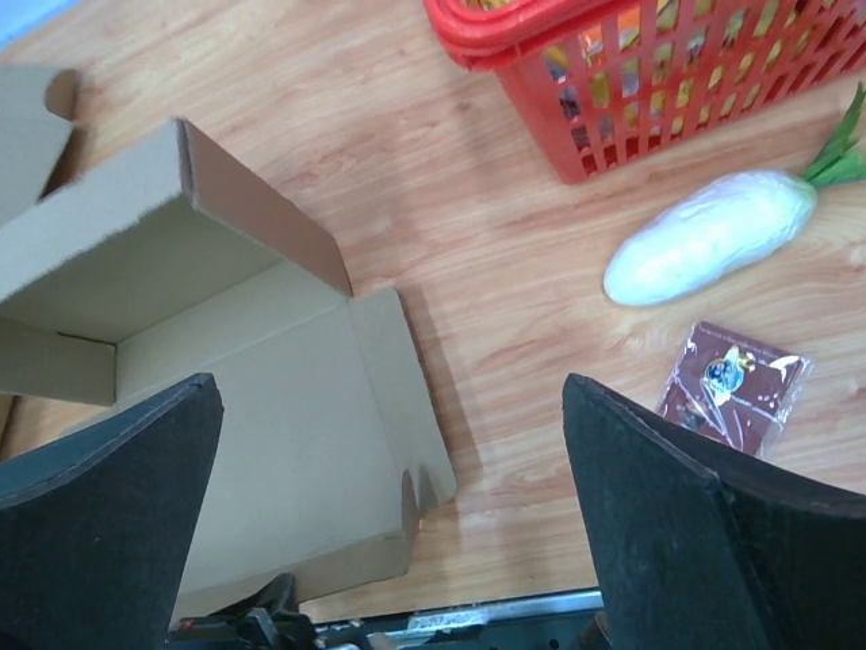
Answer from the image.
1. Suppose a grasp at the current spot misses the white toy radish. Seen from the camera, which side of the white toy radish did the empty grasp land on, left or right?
left
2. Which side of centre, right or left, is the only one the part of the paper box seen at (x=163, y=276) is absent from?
right
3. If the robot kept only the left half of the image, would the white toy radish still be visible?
no
